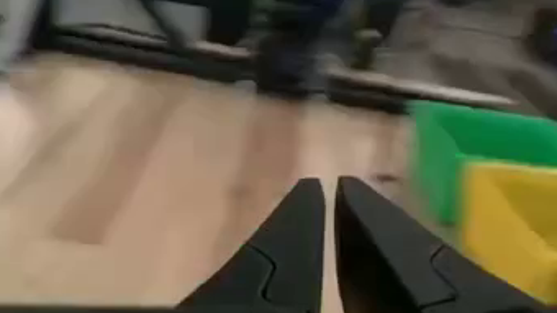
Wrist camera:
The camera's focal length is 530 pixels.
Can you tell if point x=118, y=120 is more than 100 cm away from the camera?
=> No
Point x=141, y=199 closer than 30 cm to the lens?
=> No
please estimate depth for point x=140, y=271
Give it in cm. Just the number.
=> 41.7
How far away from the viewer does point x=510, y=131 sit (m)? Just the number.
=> 0.517
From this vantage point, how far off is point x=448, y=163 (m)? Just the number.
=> 0.463
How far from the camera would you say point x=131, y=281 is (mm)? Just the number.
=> 407
